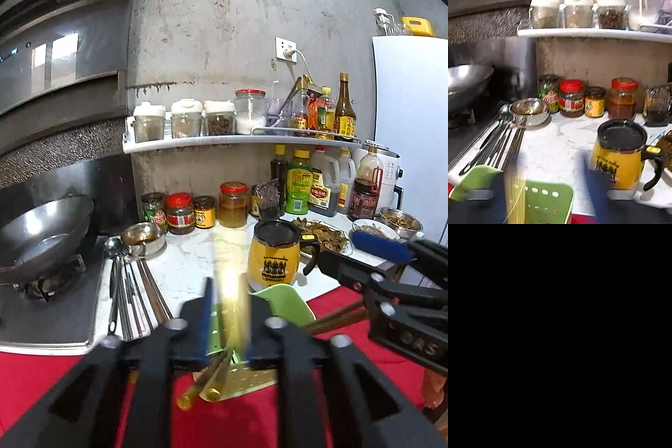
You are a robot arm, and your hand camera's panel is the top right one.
[request] Between the green holder near (x=546, y=209) and the small steel bowl near (x=530, y=110), what's closest to the camera?
[reply] The green holder, it seems.
[request] Between the yellow lidded mug near (x=616, y=161) and the white counter near (x=555, y=142), what's closest to the camera?
[reply] The yellow lidded mug, it seems.
[request] how wide would u say the small steel bowl near (x=530, y=110) is
[reply] About 104 mm.
